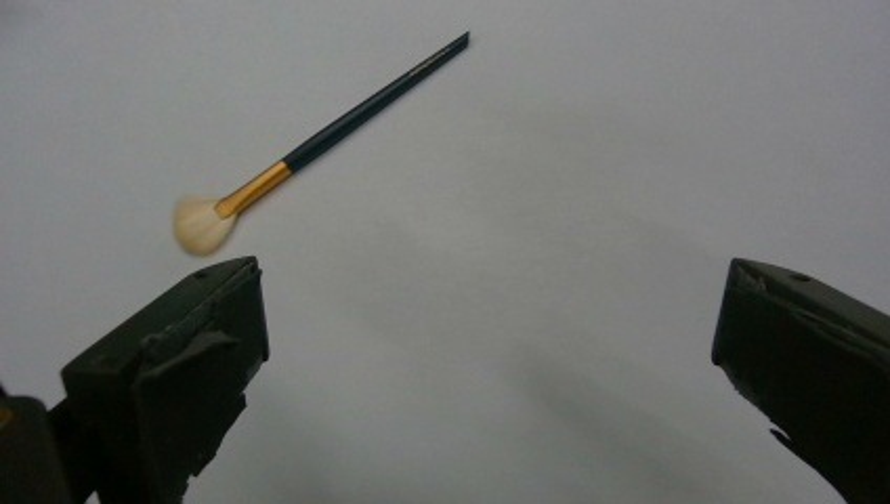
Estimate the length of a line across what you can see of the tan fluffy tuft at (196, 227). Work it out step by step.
Actual size ≈ 2.5 cm
Edges: (182, 248), (214, 201)
Size in pixels = √((214 − 182)² + (248 − 201)²) = 57 px
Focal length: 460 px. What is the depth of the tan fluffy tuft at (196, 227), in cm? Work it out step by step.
Depth = focal length × actual size ÷ size in pixels = 460 × 2.5 ÷ 57 = 20.2 cm
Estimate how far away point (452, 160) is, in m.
0.196
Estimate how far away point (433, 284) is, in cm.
17.3
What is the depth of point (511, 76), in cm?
21.1
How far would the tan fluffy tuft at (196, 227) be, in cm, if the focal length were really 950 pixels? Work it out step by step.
Depth = focal length × actual size ÷ size in pixels = 950 × 2.5 ÷ 57 = 41.7 cm
